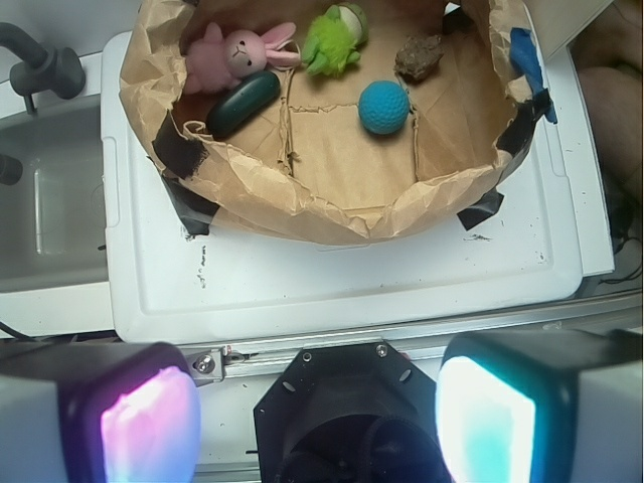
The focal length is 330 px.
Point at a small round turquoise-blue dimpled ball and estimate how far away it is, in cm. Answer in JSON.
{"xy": [383, 109], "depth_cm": 24.3}
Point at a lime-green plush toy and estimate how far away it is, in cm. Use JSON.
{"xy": [337, 39], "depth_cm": 25.6}
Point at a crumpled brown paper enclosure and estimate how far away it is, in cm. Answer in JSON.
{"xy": [302, 200], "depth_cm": 15.8}
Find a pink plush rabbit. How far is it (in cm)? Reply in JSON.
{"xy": [228, 55], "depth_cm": 25.1}
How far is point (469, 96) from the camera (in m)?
0.275
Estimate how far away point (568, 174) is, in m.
0.277
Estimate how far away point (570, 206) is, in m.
0.276
